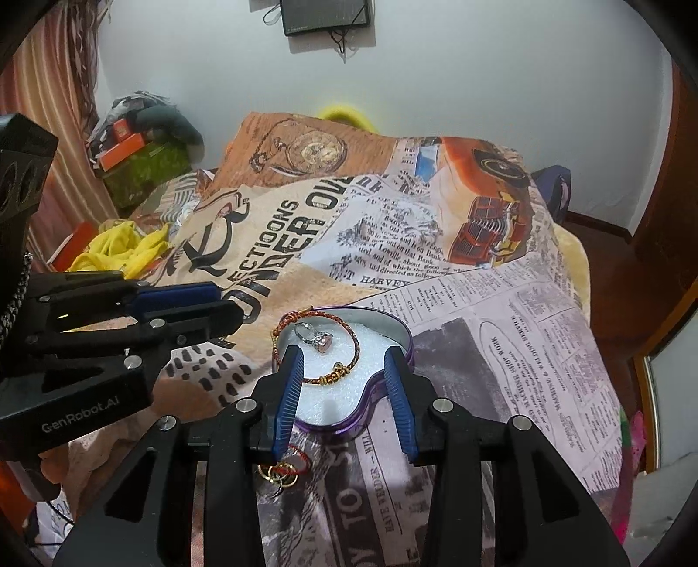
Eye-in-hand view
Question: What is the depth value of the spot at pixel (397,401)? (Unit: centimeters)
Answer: around 8.9cm

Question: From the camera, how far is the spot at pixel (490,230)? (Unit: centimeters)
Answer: around 31.4cm

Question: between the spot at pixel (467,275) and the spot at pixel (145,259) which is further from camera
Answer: the spot at pixel (145,259)

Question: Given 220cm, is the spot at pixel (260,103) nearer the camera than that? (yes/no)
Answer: yes

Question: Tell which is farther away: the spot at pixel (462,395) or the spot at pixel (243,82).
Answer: the spot at pixel (243,82)

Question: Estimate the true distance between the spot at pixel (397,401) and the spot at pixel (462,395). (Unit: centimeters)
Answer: around 10.9cm

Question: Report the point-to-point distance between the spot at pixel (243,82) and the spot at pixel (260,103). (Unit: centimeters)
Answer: around 17.1cm

